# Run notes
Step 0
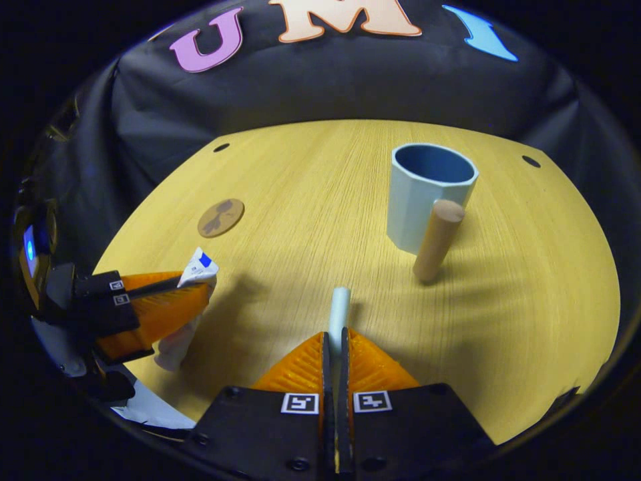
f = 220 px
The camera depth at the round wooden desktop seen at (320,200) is 0.29 meters.
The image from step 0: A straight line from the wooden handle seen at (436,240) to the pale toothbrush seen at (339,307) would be 0.09 meters long.
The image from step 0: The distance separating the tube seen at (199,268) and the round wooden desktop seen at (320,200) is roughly 0.19 meters.
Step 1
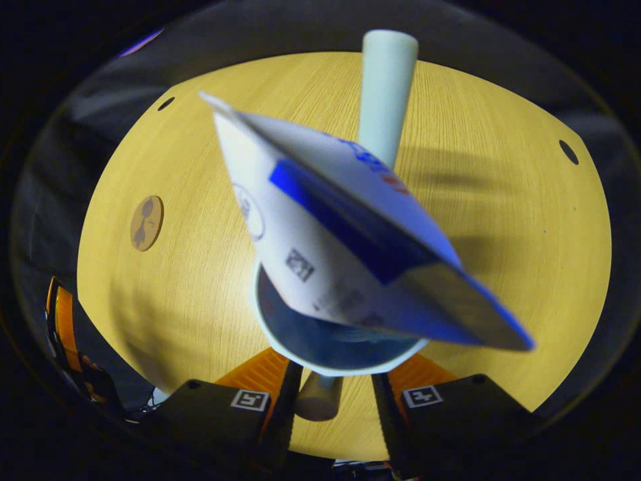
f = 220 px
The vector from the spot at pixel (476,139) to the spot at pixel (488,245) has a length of 0.14 meters.
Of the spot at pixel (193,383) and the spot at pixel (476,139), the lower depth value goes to the spot at pixel (193,383).
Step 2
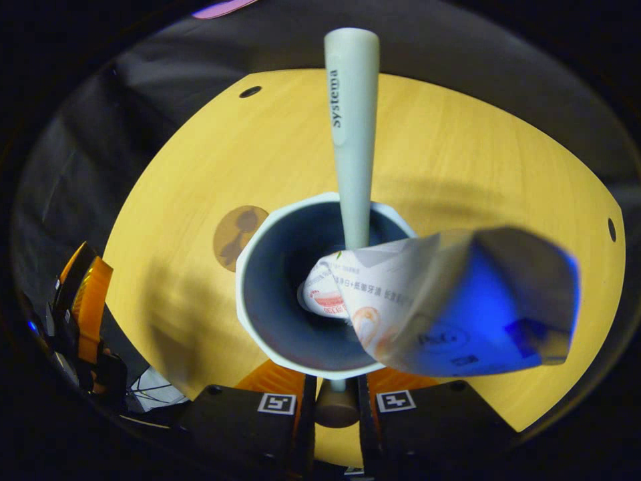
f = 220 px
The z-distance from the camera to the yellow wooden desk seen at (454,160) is 0.22 meters.
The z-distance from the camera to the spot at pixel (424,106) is 0.25 meters.
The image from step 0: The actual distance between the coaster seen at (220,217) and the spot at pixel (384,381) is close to 0.32 meters.
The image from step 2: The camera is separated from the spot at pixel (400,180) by 0.23 meters.
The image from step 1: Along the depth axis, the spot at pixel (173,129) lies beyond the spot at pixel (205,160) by 0.04 meters.
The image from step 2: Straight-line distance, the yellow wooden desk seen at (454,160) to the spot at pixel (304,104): 0.26 meters.
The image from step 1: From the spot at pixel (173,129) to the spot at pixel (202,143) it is 0.13 meters.
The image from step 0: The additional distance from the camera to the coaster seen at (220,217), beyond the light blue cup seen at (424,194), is 0.16 meters.
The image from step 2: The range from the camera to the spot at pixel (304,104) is 0.30 meters.
